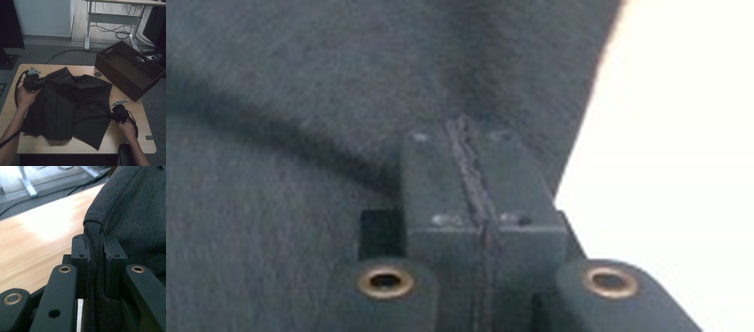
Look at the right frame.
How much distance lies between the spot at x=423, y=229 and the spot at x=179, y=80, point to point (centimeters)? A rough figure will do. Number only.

7

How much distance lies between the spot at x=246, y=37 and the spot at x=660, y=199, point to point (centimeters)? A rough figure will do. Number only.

8

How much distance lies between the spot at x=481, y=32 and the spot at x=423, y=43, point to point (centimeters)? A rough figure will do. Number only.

1

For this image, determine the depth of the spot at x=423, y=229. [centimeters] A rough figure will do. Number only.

8

